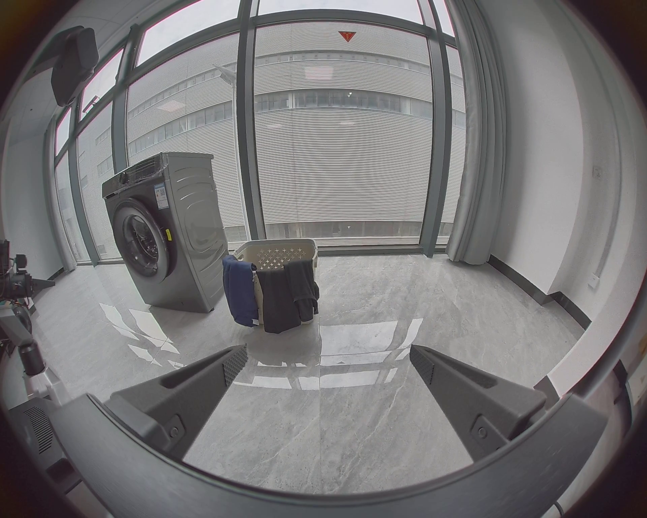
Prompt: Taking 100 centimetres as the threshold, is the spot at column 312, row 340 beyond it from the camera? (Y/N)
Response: N

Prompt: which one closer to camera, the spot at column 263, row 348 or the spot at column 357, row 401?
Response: the spot at column 357, row 401

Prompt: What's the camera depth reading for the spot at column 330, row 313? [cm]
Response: about 87.8 centimetres

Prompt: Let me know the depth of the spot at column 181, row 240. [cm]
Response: about 64.9 centimetres

